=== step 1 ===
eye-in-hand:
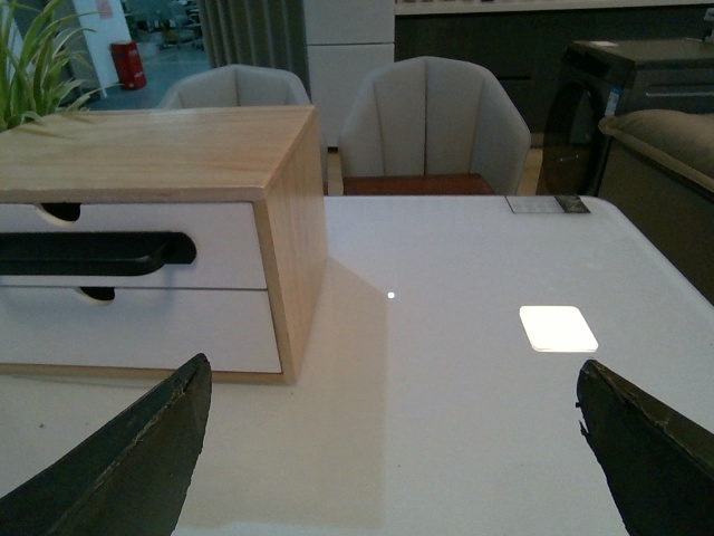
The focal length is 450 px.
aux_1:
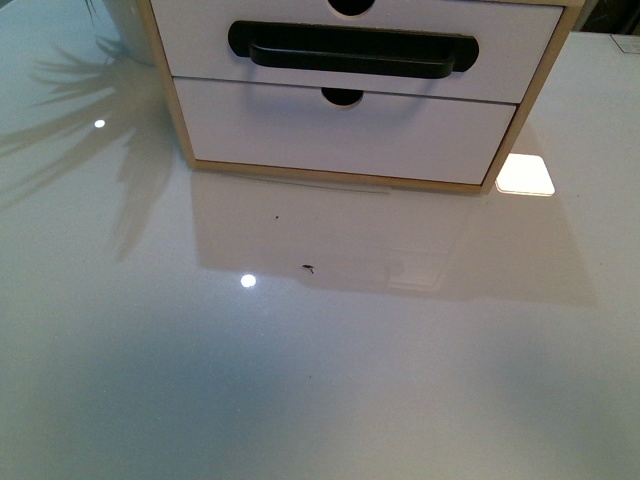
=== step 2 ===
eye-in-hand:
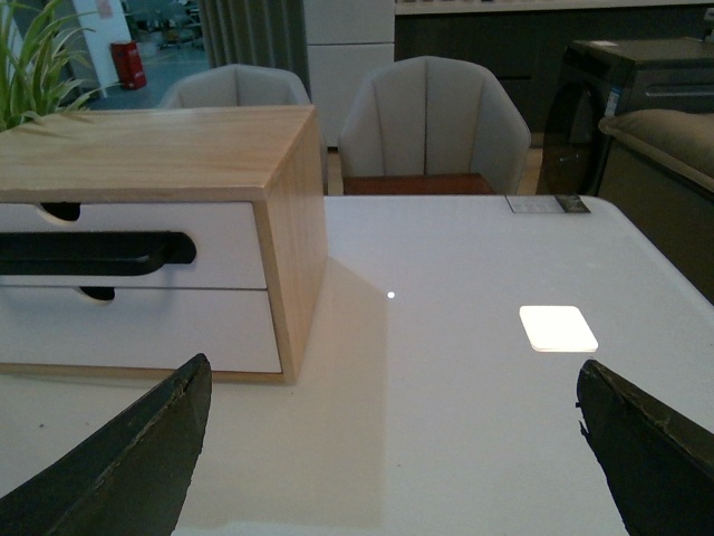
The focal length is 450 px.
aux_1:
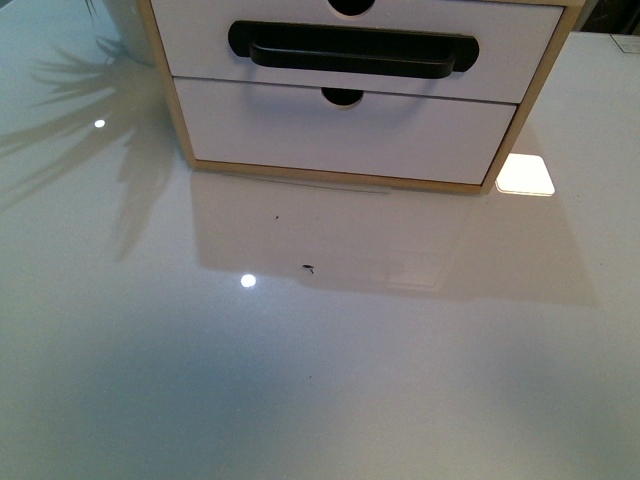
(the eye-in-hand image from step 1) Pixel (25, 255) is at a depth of 34.4 cm.
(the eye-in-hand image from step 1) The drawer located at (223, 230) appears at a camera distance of 34.8 cm.
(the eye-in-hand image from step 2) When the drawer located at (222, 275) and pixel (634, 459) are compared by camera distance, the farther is the drawer located at (222, 275).
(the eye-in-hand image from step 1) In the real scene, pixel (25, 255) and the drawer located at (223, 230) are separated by 15.7 cm, point to point.
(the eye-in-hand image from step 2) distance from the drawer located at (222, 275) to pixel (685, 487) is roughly 34.3 cm
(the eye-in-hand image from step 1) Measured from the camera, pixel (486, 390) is 45.1 cm away.
